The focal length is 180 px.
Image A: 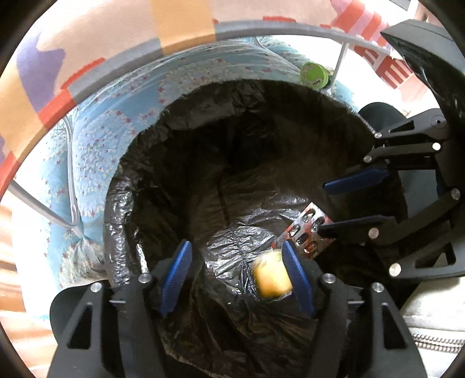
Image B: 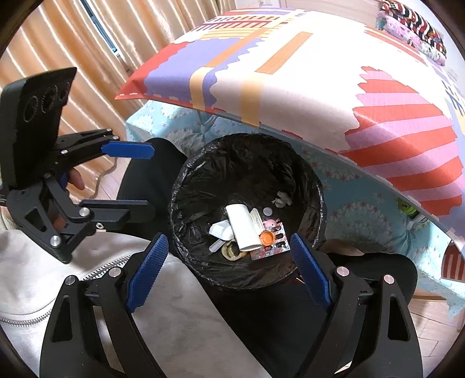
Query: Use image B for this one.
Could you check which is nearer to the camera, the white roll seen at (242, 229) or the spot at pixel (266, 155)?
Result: The spot at pixel (266, 155), I think.
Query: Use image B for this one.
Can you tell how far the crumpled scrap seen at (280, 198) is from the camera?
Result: That's 38.2 centimetres.
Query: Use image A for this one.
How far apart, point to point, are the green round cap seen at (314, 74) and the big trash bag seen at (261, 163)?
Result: Close to 30.5 centimetres.
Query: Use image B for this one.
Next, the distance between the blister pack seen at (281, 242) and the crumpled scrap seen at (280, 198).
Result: About 9.9 centimetres.
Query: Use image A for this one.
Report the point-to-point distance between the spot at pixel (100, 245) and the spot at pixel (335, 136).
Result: The distance is about 36.7 centimetres.
